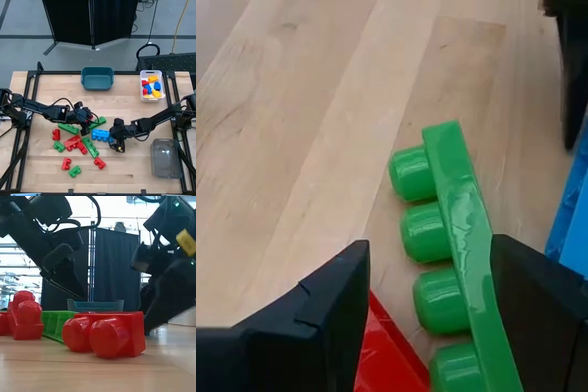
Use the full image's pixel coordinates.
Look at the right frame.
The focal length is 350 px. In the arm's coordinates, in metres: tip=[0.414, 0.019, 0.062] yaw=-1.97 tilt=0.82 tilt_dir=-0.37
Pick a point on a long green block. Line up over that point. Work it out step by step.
Long green block: pixel (458, 267)
Going straight down, the gripper lands at: (418, 289)
Gap right in the picture ≈ 0.016 m
Gap up in the picture ≈ 0.007 m
Picture right, in the arm's axes = (cos(yaw), sin(yaw)) = (cos(-1.97), sin(-1.97)) = (-0.389, -0.921)
Picture up, in the arm's axes = (-sin(yaw), cos(yaw)) = (0.921, -0.389)
Move = gap right × picture right + gap up × picture up = 0.016 × (-0.389, -0.921) + 0.007 × (0.921, -0.389) = (0.000, -0.017) m
New position = tip + move = (0.414, 0.019) + (0.000, -0.017) = (0.414, 0.002) m
Length of the move = √(0.000² + (-0.017)²) = 0.017 m
Already lined up (within 0.02 m)? 0.017 < 0.02, so yes
